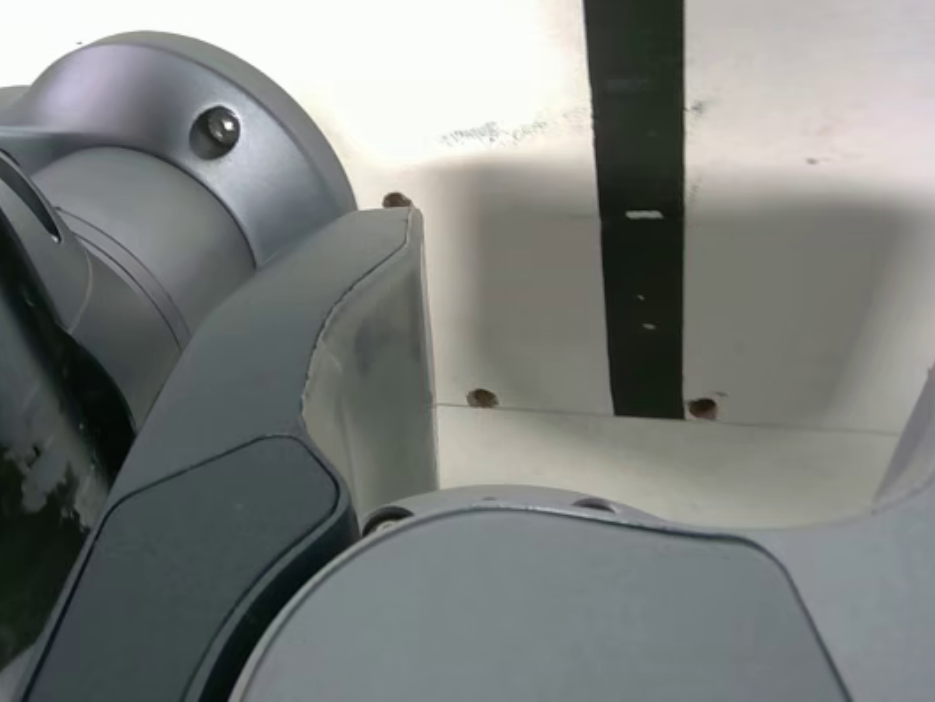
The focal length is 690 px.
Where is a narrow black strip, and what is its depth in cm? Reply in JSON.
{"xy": [635, 119], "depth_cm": 15.5}
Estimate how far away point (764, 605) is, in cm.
5.2
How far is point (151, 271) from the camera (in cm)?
14.8
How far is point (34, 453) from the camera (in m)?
0.115
